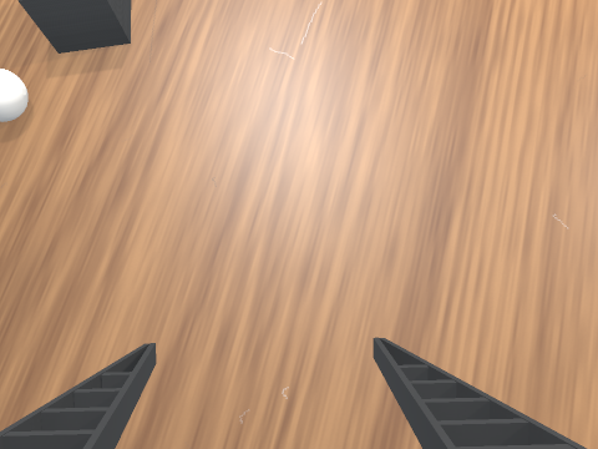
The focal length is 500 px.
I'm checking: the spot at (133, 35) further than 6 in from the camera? Yes
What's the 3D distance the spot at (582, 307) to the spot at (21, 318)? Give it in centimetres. 27.3
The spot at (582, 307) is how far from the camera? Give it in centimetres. 23.9
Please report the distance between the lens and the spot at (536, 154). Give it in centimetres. 26.4
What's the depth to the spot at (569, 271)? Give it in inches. 9.6
